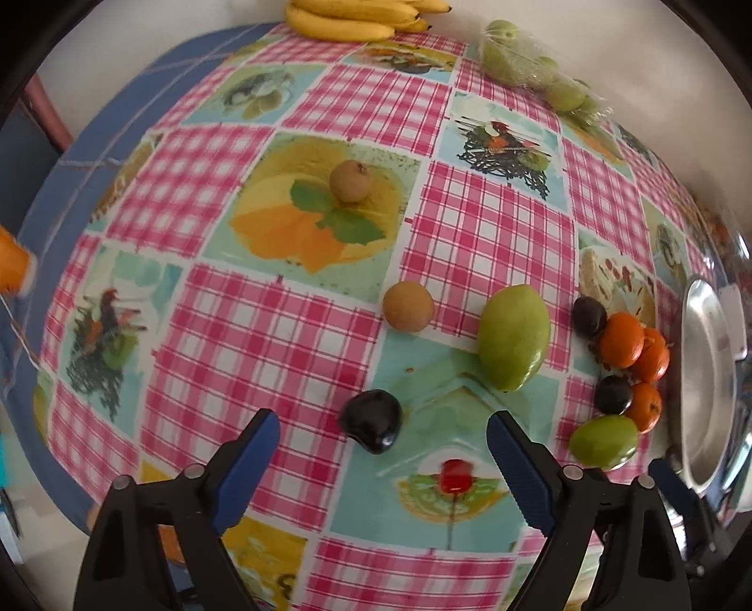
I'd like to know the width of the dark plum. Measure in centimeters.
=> around 2.8cm
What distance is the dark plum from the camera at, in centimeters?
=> around 12.0cm
